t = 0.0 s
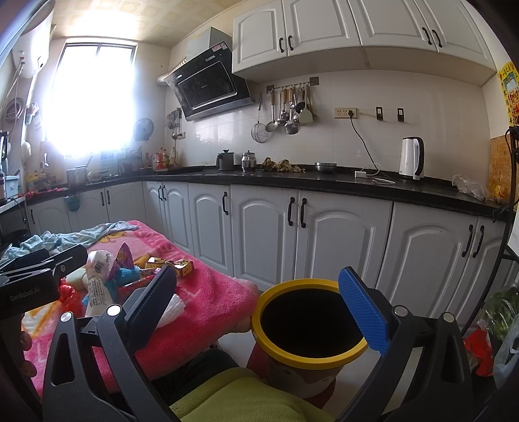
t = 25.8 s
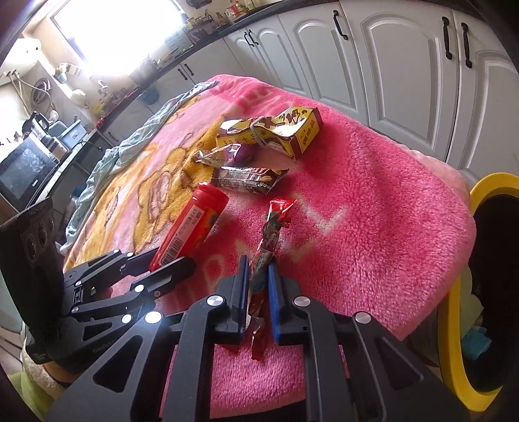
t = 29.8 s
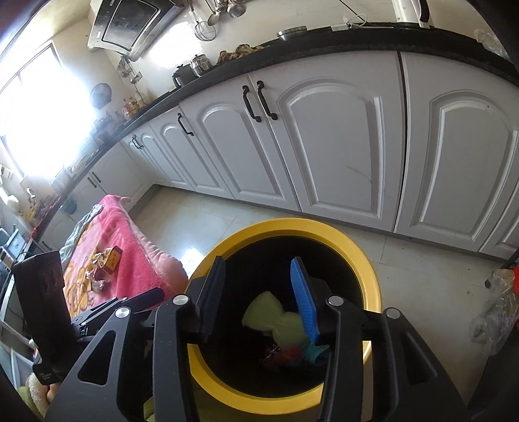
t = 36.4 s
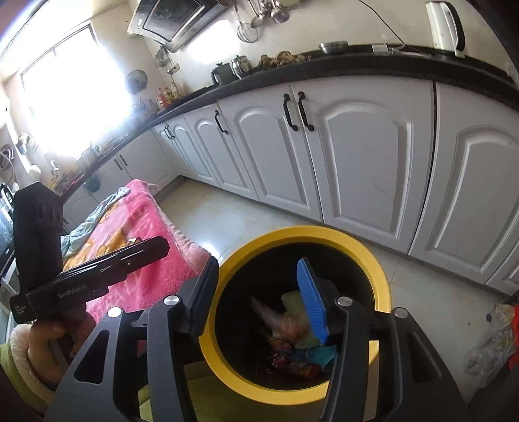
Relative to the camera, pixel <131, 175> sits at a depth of one hundred fifty-nine centimetres.
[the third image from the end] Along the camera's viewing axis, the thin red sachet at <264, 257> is twelve centimetres out.
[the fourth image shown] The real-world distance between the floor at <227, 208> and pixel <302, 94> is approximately one hundred centimetres.
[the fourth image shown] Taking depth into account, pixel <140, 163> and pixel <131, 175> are fifteen centimetres apart.
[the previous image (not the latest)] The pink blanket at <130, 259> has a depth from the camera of thirty centimetres.
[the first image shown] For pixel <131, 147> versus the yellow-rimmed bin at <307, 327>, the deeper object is pixel <131, 147>.
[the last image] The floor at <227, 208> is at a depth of one hundred thirty-seven centimetres.
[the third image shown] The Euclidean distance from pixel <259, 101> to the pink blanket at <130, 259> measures fifty-two centimetres.
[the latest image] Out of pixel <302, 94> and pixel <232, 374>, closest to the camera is pixel <232, 374>.
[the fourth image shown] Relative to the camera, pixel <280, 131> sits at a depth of sixty-five centimetres.
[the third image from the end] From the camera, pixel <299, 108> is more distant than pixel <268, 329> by six centimetres.
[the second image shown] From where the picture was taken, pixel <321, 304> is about eight centimetres away.
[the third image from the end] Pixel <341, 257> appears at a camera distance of eleven centimetres.
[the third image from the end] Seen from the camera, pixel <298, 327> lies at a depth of seven centimetres.
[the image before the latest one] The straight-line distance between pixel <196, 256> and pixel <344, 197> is eighty-four centimetres.
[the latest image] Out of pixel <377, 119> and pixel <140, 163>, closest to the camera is pixel <377, 119>.
